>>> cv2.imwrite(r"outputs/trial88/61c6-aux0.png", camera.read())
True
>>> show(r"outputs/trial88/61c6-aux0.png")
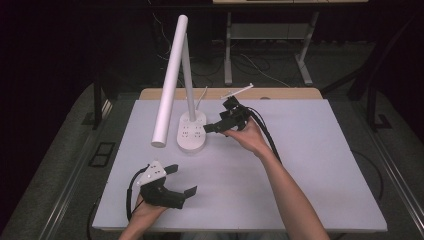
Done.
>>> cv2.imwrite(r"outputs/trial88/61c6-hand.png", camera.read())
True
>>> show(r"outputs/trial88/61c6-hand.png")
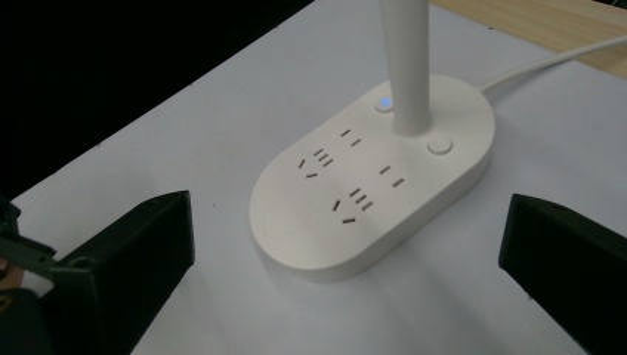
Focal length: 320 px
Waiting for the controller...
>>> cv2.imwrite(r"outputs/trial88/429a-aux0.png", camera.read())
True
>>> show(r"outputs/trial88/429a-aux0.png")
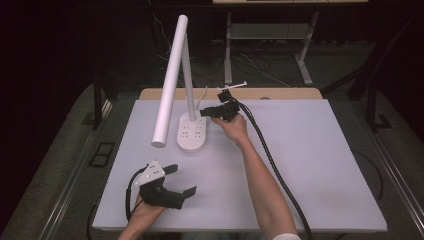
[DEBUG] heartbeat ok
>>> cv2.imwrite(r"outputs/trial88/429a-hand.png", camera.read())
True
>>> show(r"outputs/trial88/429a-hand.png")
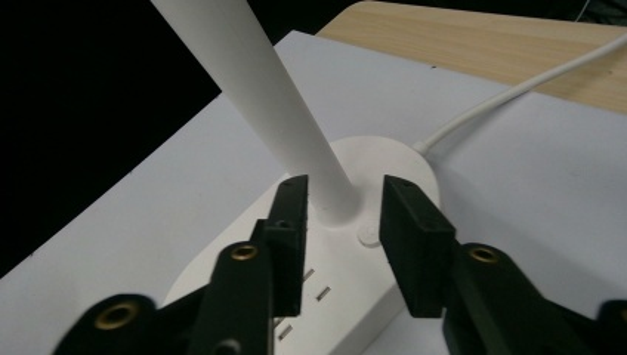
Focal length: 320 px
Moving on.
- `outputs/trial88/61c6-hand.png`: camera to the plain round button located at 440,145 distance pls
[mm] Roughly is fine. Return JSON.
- {"answer_mm": 201}
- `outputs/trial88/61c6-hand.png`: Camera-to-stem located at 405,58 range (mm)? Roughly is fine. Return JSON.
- {"answer_mm": 163}
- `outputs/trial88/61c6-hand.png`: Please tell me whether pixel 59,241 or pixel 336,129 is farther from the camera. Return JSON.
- {"answer": "pixel 59,241"}
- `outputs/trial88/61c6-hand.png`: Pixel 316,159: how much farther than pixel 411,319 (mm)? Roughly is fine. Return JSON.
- {"answer_mm": 46}
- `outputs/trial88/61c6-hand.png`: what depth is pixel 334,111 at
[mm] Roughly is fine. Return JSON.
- {"answer_mm": 291}
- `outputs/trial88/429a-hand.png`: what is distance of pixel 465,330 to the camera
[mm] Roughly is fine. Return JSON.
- {"answer_mm": 65}
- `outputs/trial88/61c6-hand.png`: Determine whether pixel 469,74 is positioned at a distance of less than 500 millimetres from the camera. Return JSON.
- {"answer": true}
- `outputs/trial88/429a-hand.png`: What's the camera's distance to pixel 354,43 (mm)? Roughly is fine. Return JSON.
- {"answer_mm": 356}
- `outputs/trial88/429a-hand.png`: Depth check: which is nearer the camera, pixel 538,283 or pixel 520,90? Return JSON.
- {"answer": "pixel 538,283"}
